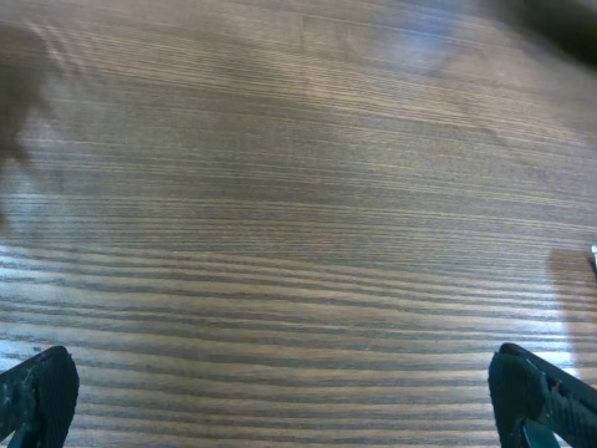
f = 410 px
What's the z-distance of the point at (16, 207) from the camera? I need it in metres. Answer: 0.196 m
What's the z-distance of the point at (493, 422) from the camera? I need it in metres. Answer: 0.202 m
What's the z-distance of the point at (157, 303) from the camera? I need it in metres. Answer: 0.190 m
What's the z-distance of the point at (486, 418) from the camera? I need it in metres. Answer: 0.203 m
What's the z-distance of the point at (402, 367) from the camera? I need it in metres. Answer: 0.205 m
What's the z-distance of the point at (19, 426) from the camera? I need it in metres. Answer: 0.074 m
